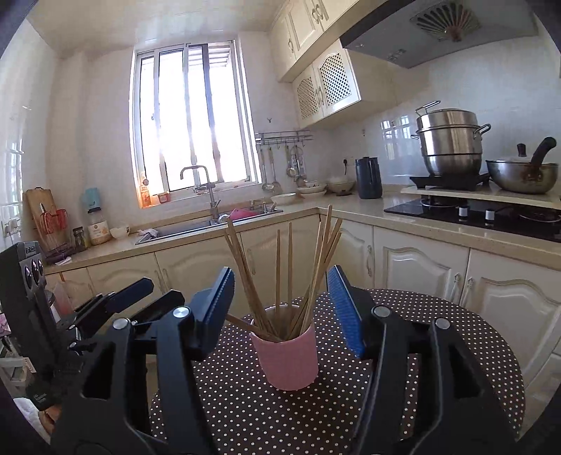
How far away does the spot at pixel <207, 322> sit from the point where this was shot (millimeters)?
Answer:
73 mm
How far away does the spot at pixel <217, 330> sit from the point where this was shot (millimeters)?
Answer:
79 mm
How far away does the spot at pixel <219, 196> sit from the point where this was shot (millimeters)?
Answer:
1455 mm
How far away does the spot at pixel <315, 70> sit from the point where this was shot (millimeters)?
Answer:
1191 mm
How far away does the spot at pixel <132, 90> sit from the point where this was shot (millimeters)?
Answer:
1133 mm
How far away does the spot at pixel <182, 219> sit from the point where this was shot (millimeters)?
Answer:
1358 mm
